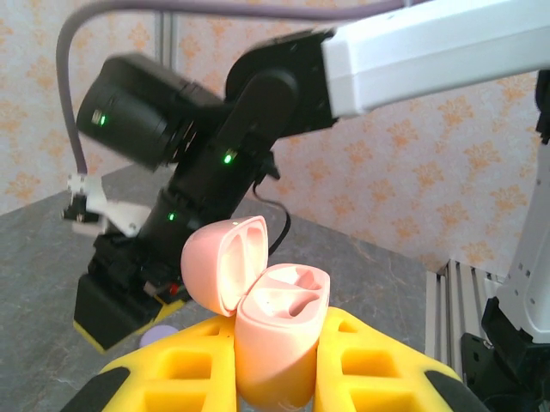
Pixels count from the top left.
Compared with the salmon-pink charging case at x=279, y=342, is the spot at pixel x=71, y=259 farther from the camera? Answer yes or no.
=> yes
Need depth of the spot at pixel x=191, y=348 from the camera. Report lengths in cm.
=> 7.0 cm
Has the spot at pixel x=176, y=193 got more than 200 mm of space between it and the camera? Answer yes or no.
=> yes
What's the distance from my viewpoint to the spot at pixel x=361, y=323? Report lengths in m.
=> 0.081 m
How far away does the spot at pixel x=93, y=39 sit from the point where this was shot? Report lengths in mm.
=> 621 mm
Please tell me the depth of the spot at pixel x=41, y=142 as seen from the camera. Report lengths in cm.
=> 59.9 cm
